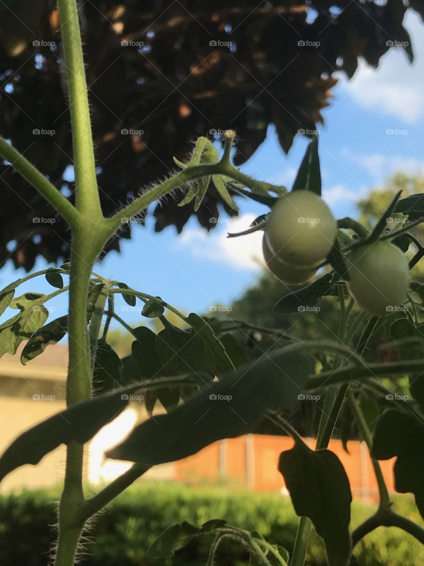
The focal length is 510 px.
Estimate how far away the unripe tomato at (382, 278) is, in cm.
21.6
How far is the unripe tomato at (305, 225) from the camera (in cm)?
20.7
